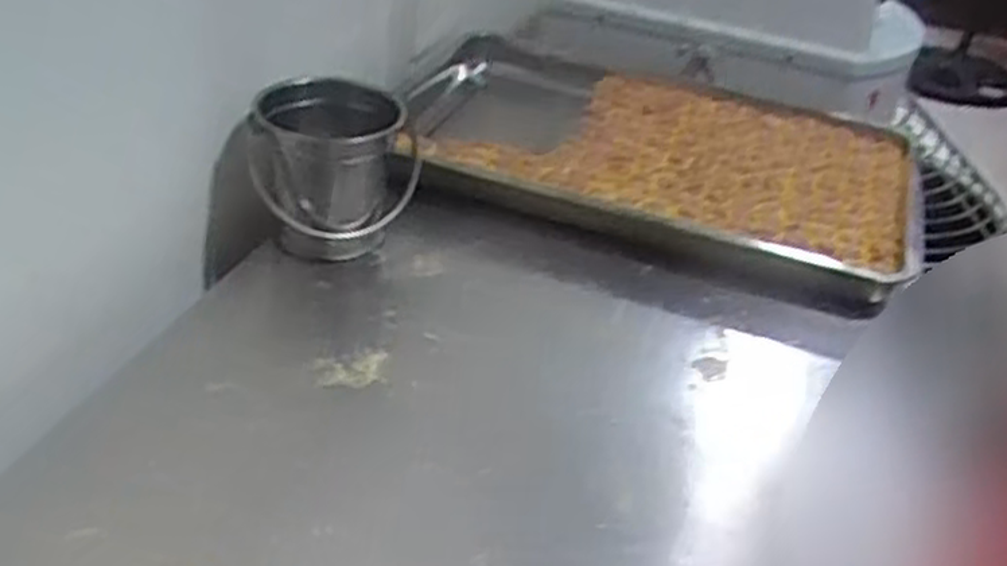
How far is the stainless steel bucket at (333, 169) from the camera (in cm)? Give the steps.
Endpoints: (333, 77), (333, 262)
Actual span ~ 17.5 cm
Apparent span = 262 - 77 = 185 px
Focal length ~ 1000 px
Depth = focal length * actual span / apparent span = 1000 * 17.5 / 185 = 94.6 cm
